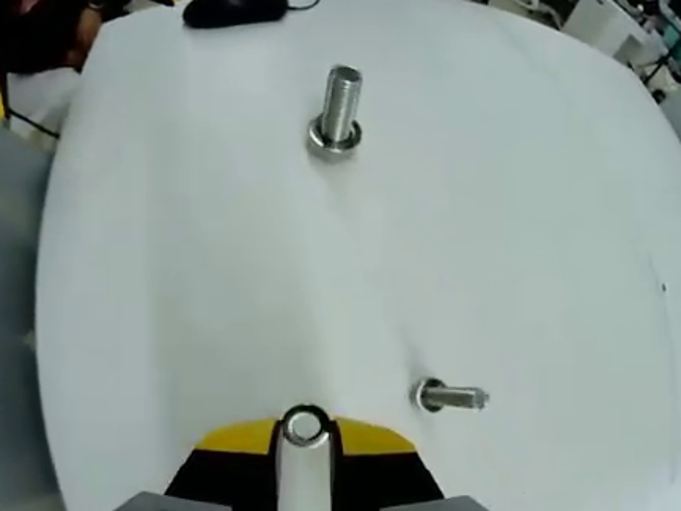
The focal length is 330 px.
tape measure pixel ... not in this picture
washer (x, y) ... (294, 425)
